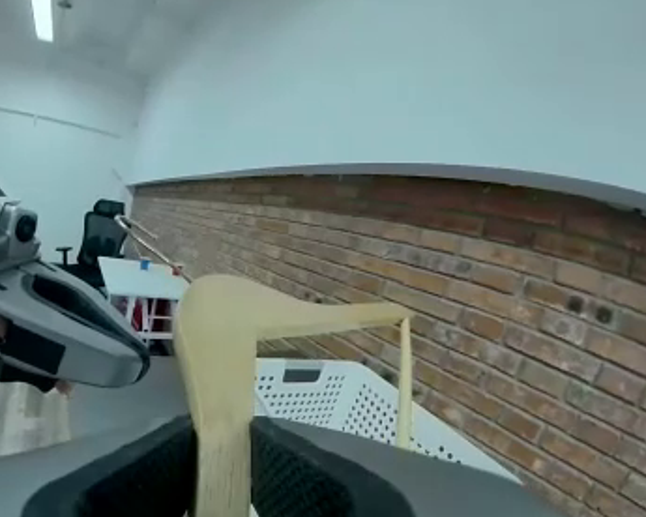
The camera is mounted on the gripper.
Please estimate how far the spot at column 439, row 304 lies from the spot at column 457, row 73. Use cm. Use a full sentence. A string stretched from the spot at column 439, row 304 to the spot at column 457, row 73 would measure 59.9 centimetres.
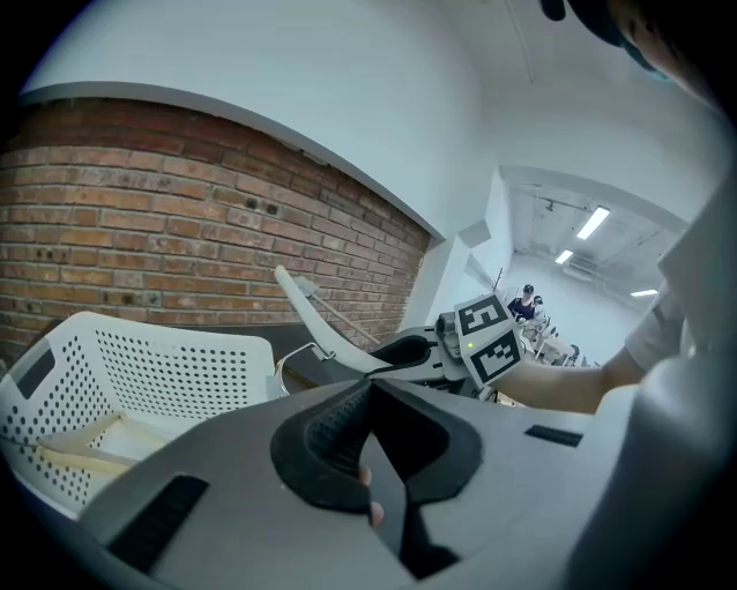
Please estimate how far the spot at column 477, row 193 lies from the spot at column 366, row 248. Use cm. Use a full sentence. A string stretched from the spot at column 477, row 193 to the spot at column 366, row 248 would measure 90.5 centimetres.
